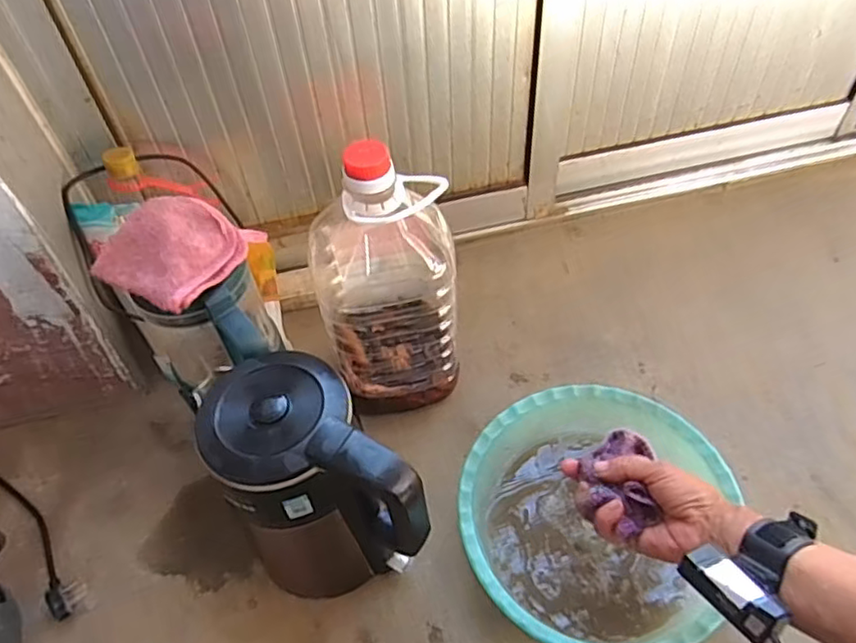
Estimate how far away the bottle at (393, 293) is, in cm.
70.5
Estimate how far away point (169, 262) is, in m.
0.56
